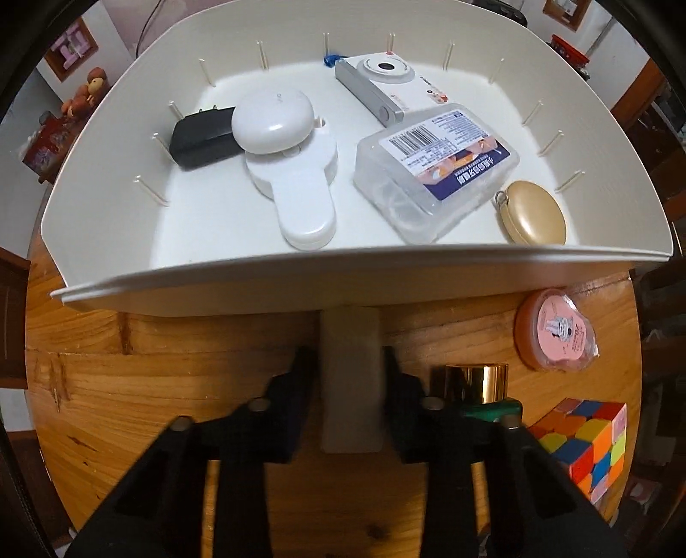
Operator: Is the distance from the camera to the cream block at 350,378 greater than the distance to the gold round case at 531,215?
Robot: no
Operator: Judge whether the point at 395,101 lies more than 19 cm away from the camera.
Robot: no
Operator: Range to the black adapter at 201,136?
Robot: 12.9 cm
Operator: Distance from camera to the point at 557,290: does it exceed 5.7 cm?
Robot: yes
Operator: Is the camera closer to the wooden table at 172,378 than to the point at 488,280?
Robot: no
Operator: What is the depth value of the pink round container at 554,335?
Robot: 10.8 cm
